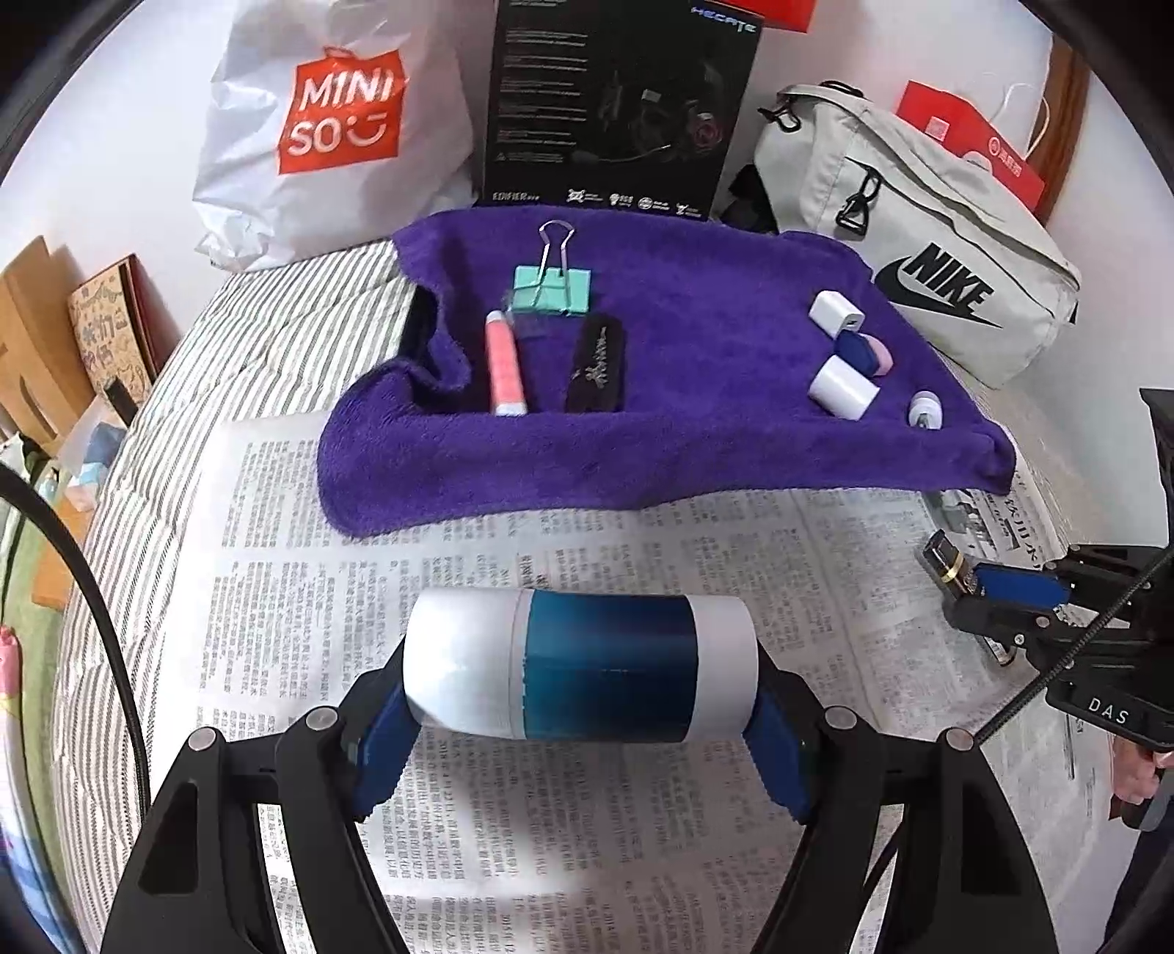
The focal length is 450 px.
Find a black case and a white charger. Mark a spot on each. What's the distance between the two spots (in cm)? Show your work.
Black case: pixel (599, 364), depth ~ 19.7 cm
White charger: pixel (837, 312), depth ~ 25.2 cm
Offset in the image plane ~ 18.2 cm
Depth offset = 25.2 - 19.7 = 5.5 cm
Distance = sqrt(offset in the image plane**2 + depth offset**2) = sqrt(18.2**2 + 5.5**2) = 19.0 cm
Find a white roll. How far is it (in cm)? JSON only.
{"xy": [844, 387], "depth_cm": 19.7}
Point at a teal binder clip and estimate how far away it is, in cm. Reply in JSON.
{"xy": [552, 290], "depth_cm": 22.9}
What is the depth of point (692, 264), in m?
0.283
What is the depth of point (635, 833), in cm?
10.9
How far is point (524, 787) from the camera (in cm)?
11.5
